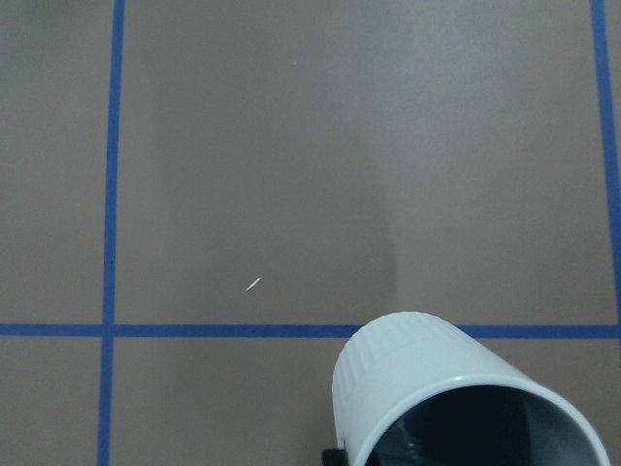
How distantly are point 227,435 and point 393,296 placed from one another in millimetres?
164

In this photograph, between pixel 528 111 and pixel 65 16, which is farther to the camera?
pixel 65 16

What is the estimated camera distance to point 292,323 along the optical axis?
1.132 feet

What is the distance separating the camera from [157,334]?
0.355m

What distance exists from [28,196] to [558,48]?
1.473ft

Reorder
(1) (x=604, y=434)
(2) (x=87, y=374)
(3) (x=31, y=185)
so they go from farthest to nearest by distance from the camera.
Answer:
1. (3) (x=31, y=185)
2. (2) (x=87, y=374)
3. (1) (x=604, y=434)

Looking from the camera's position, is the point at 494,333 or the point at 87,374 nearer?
the point at 494,333

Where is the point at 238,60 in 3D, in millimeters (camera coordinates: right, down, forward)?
(-61, -143, 375)

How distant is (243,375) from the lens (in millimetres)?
344

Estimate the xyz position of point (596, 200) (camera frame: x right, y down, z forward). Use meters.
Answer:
(0.212, -0.023, 0.334)

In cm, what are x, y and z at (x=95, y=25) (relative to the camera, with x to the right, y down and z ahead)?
(-19.0, -18.1, 39.3)

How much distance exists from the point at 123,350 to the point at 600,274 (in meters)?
0.367

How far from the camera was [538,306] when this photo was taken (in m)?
0.329

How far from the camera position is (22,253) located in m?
0.374

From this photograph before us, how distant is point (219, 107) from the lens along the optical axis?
37.2 cm

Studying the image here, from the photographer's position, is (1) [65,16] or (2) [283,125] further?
(1) [65,16]

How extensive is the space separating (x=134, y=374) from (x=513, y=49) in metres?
0.393

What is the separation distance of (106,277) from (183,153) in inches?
4.66

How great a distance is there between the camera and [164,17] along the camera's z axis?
387mm

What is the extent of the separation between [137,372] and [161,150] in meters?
0.179

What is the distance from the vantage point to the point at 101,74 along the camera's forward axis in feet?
1.268

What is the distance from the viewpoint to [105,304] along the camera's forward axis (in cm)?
36.2

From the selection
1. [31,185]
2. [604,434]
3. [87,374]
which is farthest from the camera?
[31,185]
